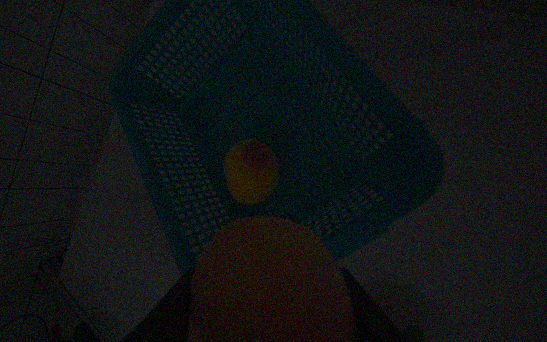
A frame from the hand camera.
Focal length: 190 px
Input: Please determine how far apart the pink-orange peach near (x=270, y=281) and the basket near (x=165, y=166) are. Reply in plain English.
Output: 25.0 centimetres or so.
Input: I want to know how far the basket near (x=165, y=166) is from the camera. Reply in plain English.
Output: That's 26.5 centimetres.
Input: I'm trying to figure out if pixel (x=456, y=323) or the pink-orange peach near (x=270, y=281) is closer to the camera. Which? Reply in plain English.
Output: The nearer one is the pink-orange peach near (x=270, y=281).
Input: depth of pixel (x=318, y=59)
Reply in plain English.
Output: I'd estimate 20.7 centimetres.
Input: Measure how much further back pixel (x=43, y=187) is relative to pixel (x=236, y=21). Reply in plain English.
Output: Around 14.5 centimetres deeper.
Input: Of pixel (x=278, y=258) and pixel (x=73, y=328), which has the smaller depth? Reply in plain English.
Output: Pixel (x=278, y=258), by the look of it.
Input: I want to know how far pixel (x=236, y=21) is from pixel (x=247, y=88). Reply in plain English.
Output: Close to 9.3 centimetres.
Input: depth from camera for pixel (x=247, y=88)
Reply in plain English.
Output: Close to 31.7 centimetres.
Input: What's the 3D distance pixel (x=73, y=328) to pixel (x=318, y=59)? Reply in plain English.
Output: They're about 69.3 centimetres apart.
